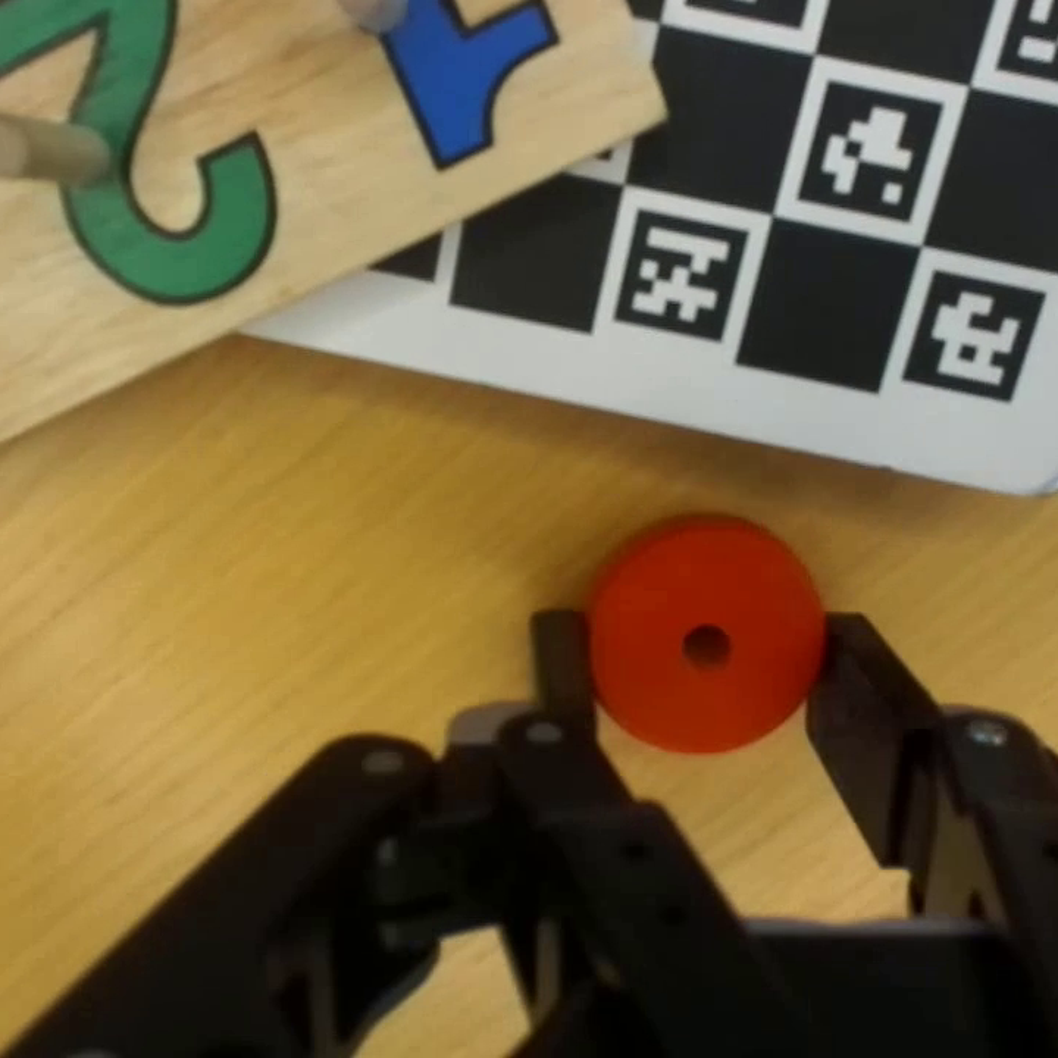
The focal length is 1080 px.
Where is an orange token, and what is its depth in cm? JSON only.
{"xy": [707, 700], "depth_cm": 16.3}
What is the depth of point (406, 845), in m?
0.113
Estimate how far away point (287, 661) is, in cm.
17.7
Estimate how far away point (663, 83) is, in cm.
13.8
